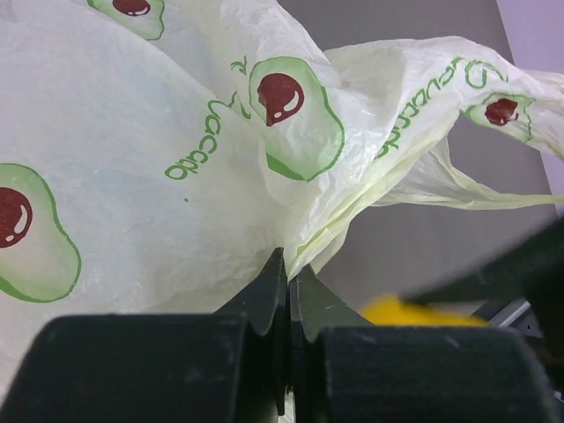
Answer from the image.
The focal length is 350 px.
Which one's further back, the point at (499, 156) or the plastic bag near (132, 176)? -> The point at (499, 156).
How far off is the point at (413, 121) from whoever took this picture? -> 165 mm.
How far does the camera sit from the point at (18, 277)? -> 205 mm.
Is it the point at (26, 26) or the point at (412, 100) that's closer to the camera? -> The point at (412, 100).
Along the viewing direction, how far away is the point at (364, 35)? -> 426 mm.
